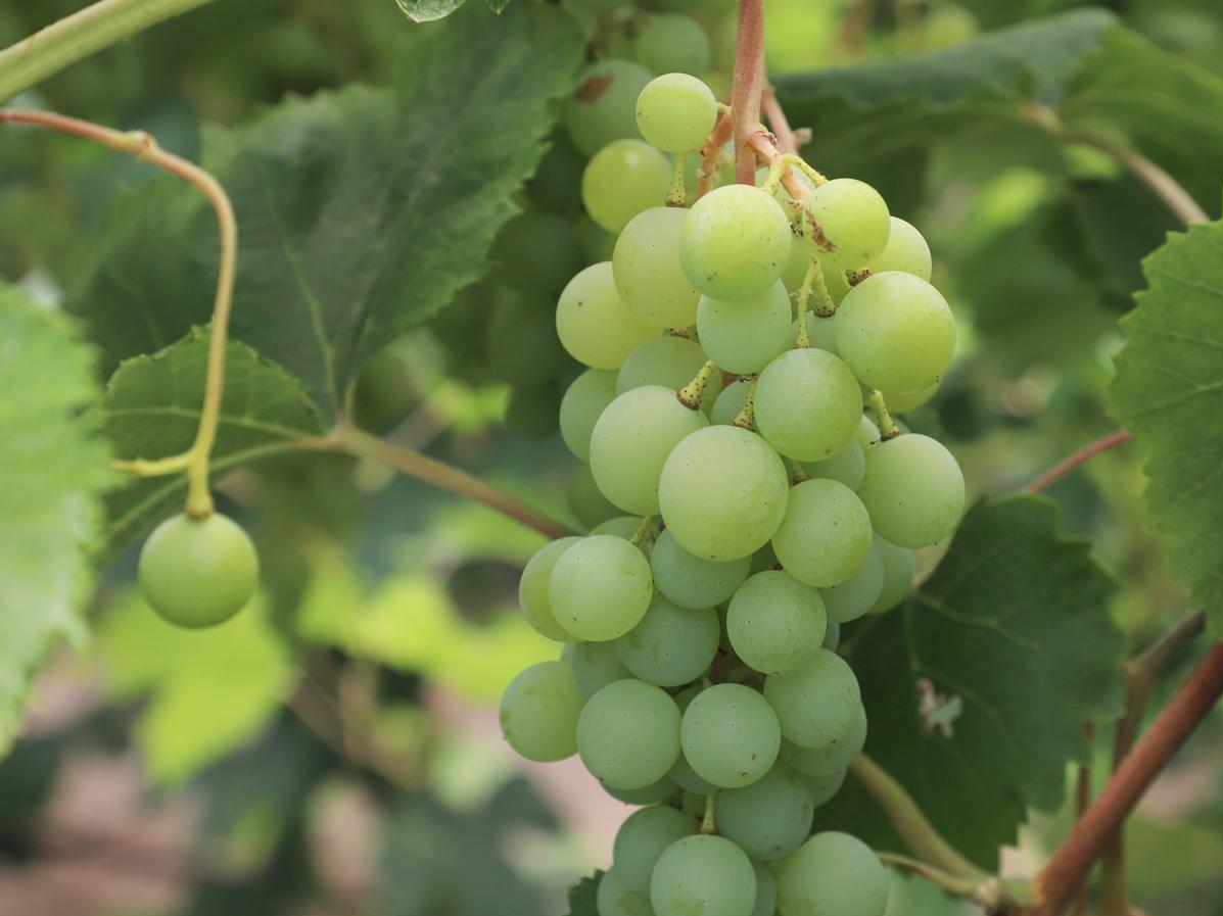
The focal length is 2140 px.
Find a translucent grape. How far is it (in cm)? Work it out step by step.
Pixel: (912, 491)
Opposite edges: (896, 437), (929, 545)
Span in the image = sqrt((929 - 896)**2 + (545 - 437)**2) = 113 px
True span ~ 1.5 cm
Distance = focal length * true span / span in the image = 2140 * 1.5 / 113 = 28.4 cm
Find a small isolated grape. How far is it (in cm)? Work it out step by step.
Pixel: (198, 570)
Opposite edges: (136, 581), (257, 560)
Span in the image = sqrt((257 - 136)**2 + (581 - 560)**2) = 123 px
True span ~ 1.8 cm
Distance = focal length * true span / span in the image = 2140 * 1.8 / 123 = 31.3 cm
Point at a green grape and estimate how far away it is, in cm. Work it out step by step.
Pixel: (640, 445)
Opposite edges: (613, 502), (667, 388)
Span in the image = sqrt((667 - 613)**2 + (502 - 388)**2) = 126 px
True span ~ 1.6 cm
Distance = focal length * true span / span in the image = 2140 * 1.6 / 126 = 27.2 cm
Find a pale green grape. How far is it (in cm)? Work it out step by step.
Pixel: (723, 492)
Opposite edges: (713, 558), (732, 426)
Span in the image = sqrt((732 - 713)**2 + (558 - 426)**2) = 133 px
True span ~ 1.7 cm
Distance = focal length * true span / span in the image = 2140 * 1.7 / 133 = 27.4 cm
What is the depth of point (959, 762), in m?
0.360
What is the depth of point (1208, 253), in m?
0.309
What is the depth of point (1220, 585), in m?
0.322
